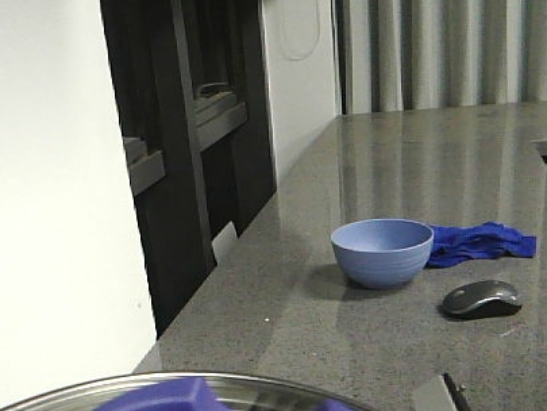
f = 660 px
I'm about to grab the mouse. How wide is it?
about 1.8 inches

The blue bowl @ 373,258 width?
about 5.1 inches

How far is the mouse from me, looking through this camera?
about 32.5 inches

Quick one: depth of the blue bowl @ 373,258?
about 35.6 inches

